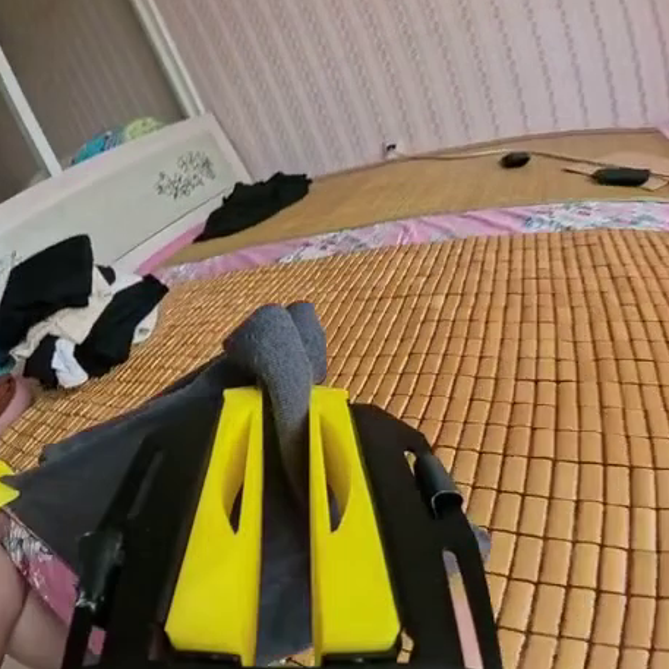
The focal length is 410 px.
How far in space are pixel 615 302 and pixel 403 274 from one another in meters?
0.36

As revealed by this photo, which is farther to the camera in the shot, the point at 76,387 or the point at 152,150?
the point at 152,150

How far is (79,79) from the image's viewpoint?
1.91 m

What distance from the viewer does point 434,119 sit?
1590mm

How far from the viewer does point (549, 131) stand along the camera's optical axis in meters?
1.42

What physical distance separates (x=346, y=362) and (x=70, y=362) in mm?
581

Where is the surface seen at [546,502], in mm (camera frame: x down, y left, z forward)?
(132, -179, 298)

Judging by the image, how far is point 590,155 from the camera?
1.05 metres

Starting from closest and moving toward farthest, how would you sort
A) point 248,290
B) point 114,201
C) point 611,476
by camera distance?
1. point 611,476
2. point 248,290
3. point 114,201

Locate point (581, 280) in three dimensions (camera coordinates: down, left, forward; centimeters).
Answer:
(-8.7, -36.6, 55.4)

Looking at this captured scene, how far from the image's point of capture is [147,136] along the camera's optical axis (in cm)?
160.3

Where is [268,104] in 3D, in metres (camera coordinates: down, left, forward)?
(-1.110, 0.287, 1.809)

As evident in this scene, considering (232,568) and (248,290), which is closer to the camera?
(232,568)

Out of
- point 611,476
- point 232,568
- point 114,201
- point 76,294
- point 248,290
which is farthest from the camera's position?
point 114,201

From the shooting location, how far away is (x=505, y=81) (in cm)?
138.2

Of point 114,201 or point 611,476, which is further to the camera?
point 114,201

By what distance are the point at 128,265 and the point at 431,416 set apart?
143.5 centimetres

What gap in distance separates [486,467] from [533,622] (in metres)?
0.15

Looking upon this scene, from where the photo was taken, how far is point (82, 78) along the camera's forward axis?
189.8 centimetres

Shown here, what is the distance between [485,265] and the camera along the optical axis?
672 millimetres

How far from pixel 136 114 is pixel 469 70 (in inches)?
67.59

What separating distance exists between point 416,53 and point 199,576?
1855 mm

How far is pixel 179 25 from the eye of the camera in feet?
5.50
